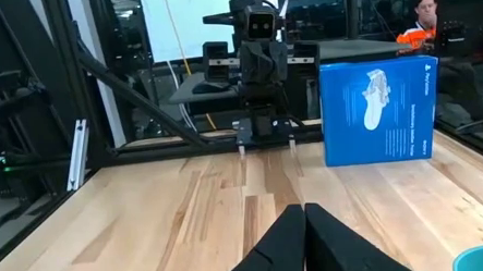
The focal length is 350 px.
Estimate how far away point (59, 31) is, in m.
0.660
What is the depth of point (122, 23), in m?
3.378
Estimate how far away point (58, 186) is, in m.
0.709
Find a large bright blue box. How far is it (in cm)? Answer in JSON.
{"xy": [378, 93], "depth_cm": 57.3}
